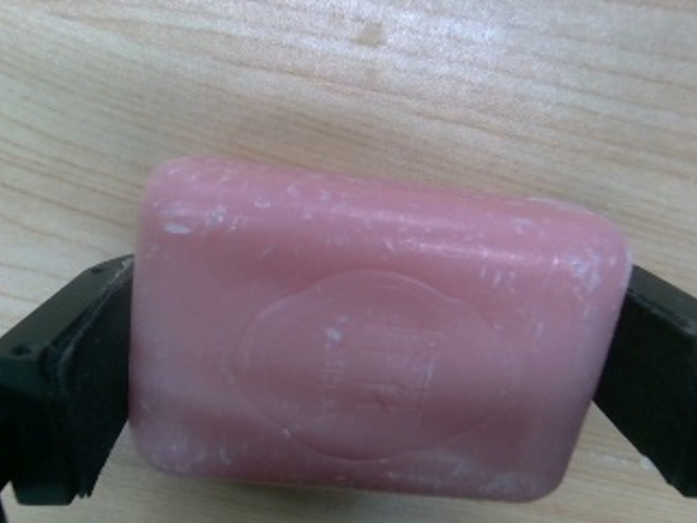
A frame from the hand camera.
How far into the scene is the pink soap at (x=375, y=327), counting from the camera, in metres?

approximately 0.067m

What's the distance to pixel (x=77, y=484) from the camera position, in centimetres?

approximately 6.2cm

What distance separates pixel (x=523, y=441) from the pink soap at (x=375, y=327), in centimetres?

approximately 3.0cm

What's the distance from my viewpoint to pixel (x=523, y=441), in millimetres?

approximately 73mm

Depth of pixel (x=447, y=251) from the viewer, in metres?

approximately 0.064m

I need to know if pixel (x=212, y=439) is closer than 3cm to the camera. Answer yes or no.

no

